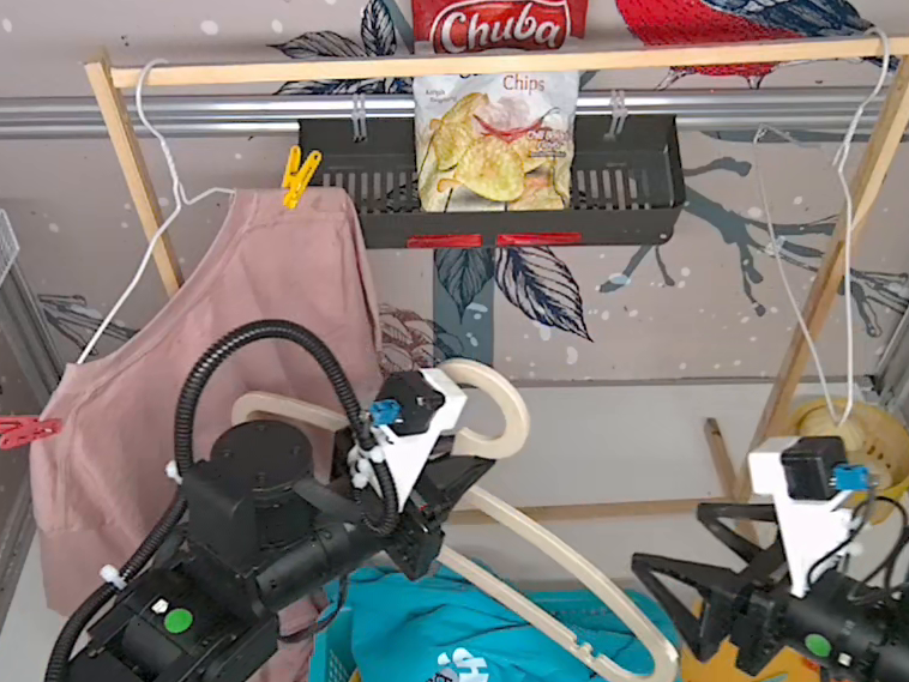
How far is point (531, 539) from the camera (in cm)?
64.2
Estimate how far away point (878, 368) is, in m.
1.256
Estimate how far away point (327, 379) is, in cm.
49.7
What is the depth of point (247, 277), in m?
0.775
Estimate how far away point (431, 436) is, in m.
0.540
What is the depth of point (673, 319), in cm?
122.8
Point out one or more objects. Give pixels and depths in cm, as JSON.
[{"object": "yellow clothespin", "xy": [299, 171], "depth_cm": 78.2}, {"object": "white wire hanger", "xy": [759, 137], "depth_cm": 102.1}, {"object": "white hanger of pink shirt", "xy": [185, 195], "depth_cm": 68.3}, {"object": "red Chuba chips bag", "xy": [486, 144], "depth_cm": 87.1}]
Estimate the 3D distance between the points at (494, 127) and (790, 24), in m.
0.342
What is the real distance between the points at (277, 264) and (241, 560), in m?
0.390
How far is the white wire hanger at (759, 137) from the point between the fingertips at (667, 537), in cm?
63.0
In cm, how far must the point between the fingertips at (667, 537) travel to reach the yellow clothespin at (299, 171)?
45.5
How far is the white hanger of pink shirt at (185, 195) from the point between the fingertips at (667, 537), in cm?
45.0
